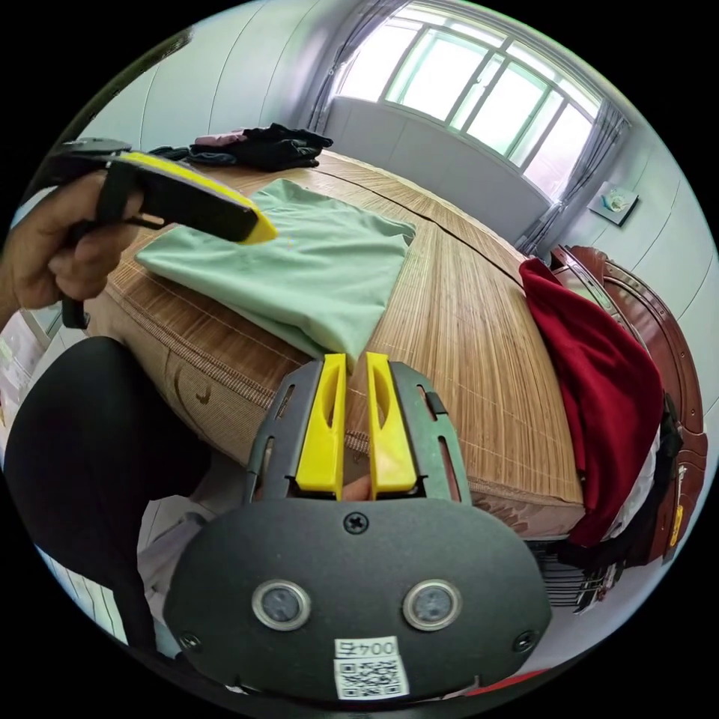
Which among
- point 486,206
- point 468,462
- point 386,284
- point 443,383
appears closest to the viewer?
point 468,462

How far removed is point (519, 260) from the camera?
1175 millimetres

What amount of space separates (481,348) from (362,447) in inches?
12.20

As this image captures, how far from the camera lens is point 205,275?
19.8cm

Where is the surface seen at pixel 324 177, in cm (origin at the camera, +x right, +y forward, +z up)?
(-14.8, 62.0, 73.4)

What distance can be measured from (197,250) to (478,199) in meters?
2.713

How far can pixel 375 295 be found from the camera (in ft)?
0.987

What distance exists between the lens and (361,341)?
0.791 feet

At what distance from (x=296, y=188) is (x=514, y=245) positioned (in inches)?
103.13

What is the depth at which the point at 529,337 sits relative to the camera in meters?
0.502

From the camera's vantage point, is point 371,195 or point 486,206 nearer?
point 371,195

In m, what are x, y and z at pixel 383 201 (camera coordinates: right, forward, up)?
(0.083, 0.657, 0.627)

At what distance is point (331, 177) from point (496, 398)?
968mm

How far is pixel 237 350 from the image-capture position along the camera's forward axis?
19.8cm

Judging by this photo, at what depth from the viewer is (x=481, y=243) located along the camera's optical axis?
0.877 metres

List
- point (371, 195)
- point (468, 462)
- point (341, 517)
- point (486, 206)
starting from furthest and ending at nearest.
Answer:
point (486, 206)
point (371, 195)
point (468, 462)
point (341, 517)

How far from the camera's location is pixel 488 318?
44.5 cm

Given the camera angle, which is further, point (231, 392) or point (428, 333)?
point (428, 333)

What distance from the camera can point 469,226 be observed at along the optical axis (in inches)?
41.53

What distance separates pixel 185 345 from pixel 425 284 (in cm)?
41.1

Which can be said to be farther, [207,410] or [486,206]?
[486,206]

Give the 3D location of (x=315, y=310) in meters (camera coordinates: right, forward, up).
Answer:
(-0.055, 0.236, 0.063)

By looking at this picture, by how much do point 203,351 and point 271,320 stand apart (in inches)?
3.29
